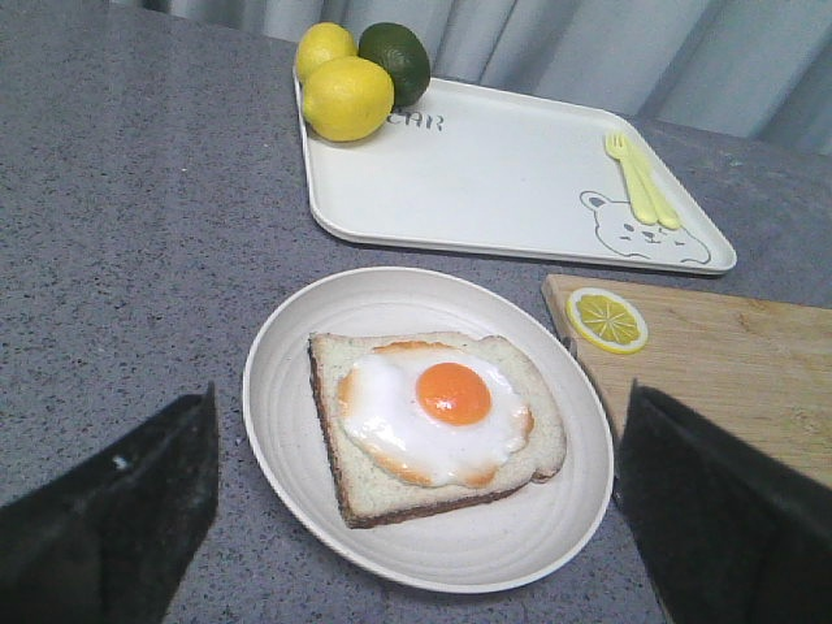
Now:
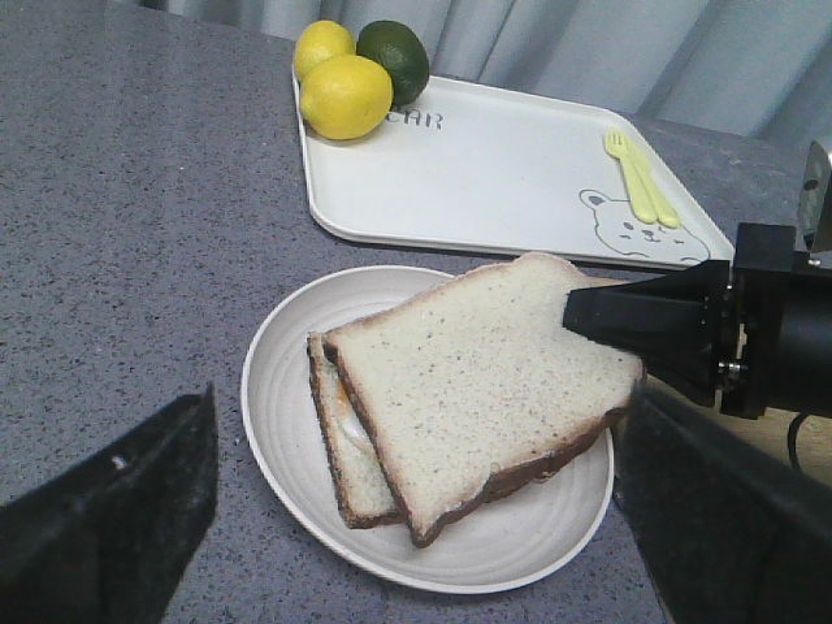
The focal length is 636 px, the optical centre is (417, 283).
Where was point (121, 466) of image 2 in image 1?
on the gripper
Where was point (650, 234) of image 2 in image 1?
[650, 236]
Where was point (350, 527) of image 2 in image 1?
[350, 526]
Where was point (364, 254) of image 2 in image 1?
[365, 255]
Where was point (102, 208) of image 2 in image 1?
[104, 209]
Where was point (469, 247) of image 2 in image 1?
[470, 249]
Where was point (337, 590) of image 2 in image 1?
[337, 590]
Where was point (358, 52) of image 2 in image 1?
[359, 54]
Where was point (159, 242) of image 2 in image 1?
[161, 243]
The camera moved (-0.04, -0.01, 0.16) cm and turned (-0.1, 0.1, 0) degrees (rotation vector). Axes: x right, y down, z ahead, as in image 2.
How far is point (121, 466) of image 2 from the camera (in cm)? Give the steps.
Match in image 1: it moves with the camera, so can't triangulate
Estimated depth ≈ 7.6 cm
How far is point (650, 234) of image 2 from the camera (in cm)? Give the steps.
Match in image 1: (650, 236)
Lens distortion: small
Corrected for the turn = (650, 236) rotated by (0.1, -0.1, 0) degrees = (649, 235)
Parallax in x = 649 − 650 = -1 px, too small to triangulate
Estimated depth ≈ 57.0 cm
